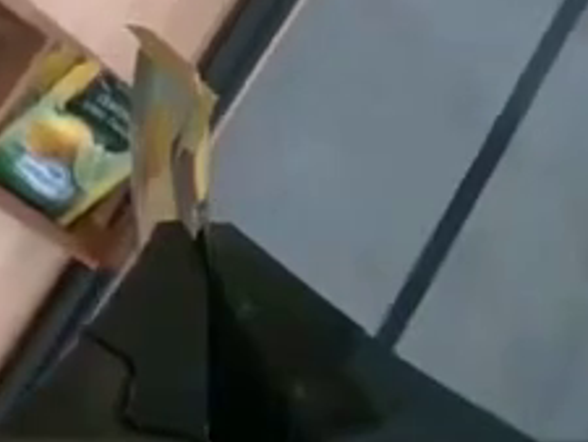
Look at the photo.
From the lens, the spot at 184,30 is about 17.4 inches away.
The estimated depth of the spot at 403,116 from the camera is 69.7 inches.
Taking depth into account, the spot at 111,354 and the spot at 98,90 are 11.6 inches apart.
